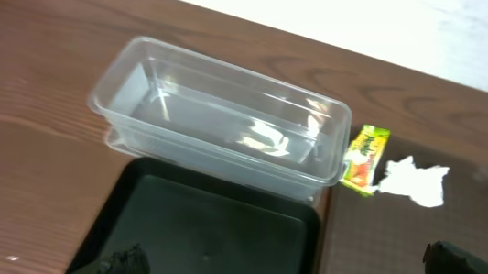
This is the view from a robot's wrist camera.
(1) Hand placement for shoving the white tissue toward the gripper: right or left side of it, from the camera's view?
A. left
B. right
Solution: B
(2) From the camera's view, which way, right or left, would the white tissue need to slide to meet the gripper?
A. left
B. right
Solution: A
